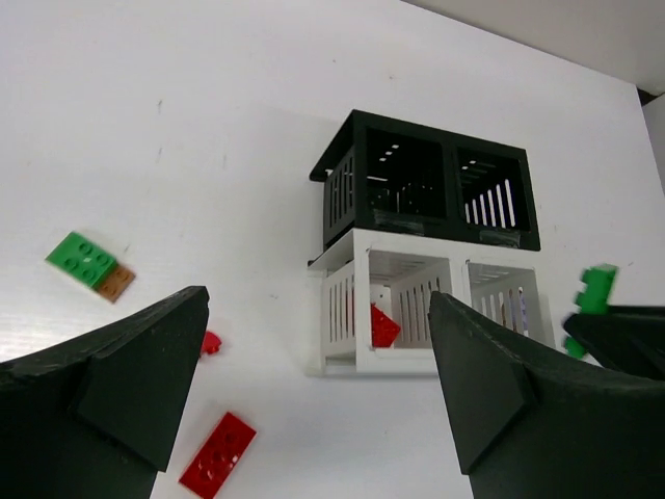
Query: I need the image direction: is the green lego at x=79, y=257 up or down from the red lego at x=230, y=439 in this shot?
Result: Up
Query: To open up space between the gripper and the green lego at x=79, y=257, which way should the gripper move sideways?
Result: Right
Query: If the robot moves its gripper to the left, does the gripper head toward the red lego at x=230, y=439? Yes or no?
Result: Yes
